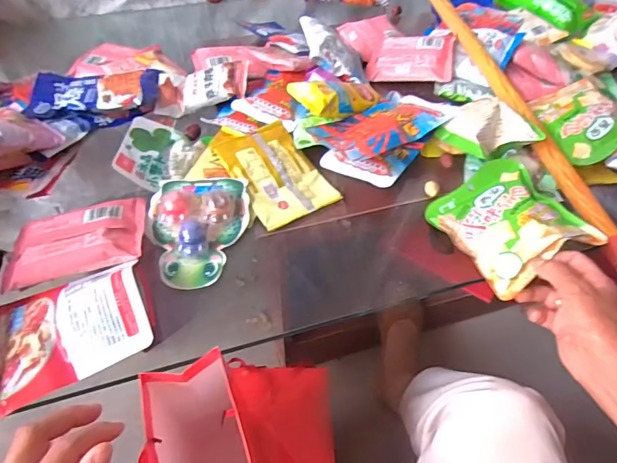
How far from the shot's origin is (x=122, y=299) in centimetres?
39.6

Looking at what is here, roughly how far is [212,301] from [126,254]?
530 millimetres

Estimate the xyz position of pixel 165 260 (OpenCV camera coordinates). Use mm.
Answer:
(-155, 31, 473)

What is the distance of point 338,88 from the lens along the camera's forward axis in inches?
22.79

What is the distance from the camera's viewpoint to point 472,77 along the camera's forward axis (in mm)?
687

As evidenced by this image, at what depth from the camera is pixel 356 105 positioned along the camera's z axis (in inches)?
23.75

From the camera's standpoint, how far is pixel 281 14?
971 mm

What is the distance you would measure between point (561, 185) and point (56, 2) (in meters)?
0.908

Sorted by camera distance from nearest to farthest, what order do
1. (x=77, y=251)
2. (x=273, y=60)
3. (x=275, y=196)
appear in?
(x=77, y=251) → (x=275, y=196) → (x=273, y=60)

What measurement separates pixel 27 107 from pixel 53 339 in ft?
1.207

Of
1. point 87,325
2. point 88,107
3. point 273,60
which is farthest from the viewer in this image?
point 273,60

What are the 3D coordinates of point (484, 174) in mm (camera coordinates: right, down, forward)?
(212, -68, 525)

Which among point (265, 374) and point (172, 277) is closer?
point (172, 277)

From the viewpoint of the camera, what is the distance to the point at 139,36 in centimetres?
88.5

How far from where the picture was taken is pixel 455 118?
1.895 feet

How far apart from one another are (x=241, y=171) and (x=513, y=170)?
32.7 cm

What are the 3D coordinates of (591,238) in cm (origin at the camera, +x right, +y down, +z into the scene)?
(28.3, 0.7, 43.6)

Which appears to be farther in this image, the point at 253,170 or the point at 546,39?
the point at 546,39

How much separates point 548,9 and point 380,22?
31.0 centimetres

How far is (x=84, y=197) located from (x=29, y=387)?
74.7 cm

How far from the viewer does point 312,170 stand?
1.854ft

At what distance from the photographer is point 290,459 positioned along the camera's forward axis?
56.8 centimetres

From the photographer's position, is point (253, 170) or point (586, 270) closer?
point (586, 270)
